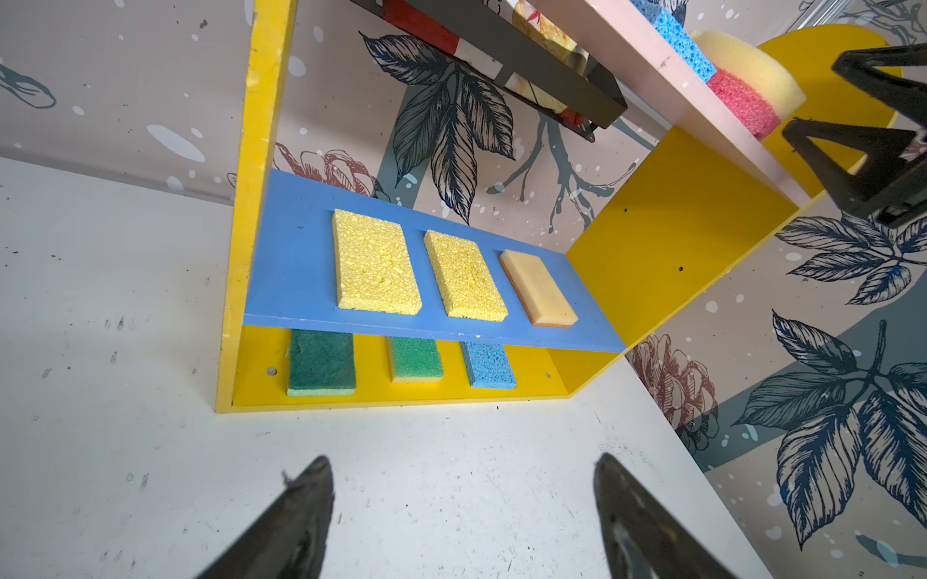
The blue board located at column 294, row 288 is on the left or the right of the end effector?
Answer:
left
How far across, left or right, is the blue sponge located at column 484, row 356 from the jaws? Report lengths in cm. Digits only. Use signs: + is right.
Answer:
+3.6
How far must the jaws travel forward to reach the level of the blue board? Report lengths in cm. Digits only.
Answer:
18.3
